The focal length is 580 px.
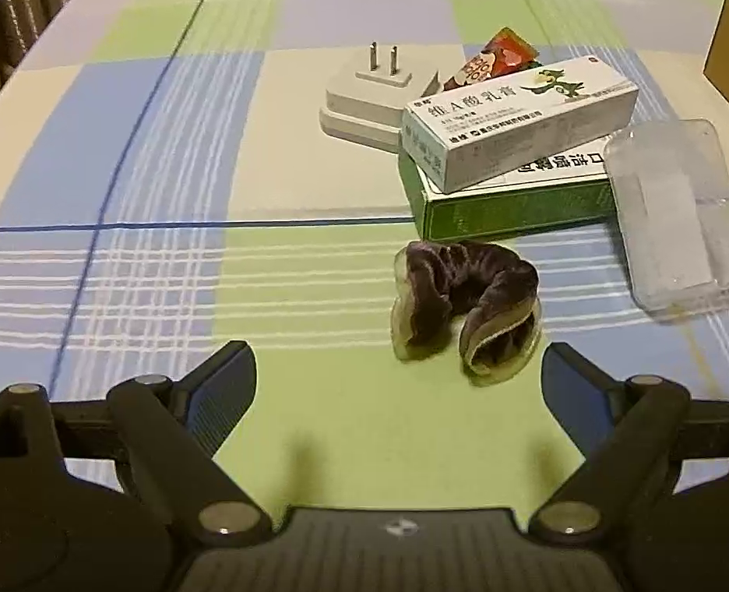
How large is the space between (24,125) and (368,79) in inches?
9.44

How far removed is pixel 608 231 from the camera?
0.932ft

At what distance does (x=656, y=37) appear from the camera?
0.42 m

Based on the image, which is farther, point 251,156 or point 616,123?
point 251,156

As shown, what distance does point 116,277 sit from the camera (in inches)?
10.53

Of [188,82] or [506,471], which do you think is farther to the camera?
[188,82]

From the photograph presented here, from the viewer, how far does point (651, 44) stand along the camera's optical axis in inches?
16.03

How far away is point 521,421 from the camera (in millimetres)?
222

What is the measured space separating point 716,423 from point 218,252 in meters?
0.24

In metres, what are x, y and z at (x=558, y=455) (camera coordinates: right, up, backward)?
(0.074, -0.063, -0.211)

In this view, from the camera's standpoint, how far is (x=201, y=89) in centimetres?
36.1

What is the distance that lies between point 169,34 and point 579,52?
0.32m

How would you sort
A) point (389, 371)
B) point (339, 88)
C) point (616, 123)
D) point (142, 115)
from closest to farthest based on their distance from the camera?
point (389, 371)
point (616, 123)
point (339, 88)
point (142, 115)

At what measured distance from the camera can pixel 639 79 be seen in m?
0.37

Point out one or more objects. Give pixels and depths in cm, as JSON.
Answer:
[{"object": "red sachet", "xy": [498, 57], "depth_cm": 33.2}, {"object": "white plug adapter", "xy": [366, 100], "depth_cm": 30.9}, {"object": "green box", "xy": [513, 205], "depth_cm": 26.8}, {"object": "white medicine box", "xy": [516, 122], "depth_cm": 24.7}, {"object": "dark velvet scrunchie", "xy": [463, 308], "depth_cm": 23.8}]

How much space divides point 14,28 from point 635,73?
152.4cm

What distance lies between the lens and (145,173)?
1.020 feet

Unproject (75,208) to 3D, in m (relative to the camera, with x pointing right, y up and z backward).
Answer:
(-0.162, 0.044, -0.294)
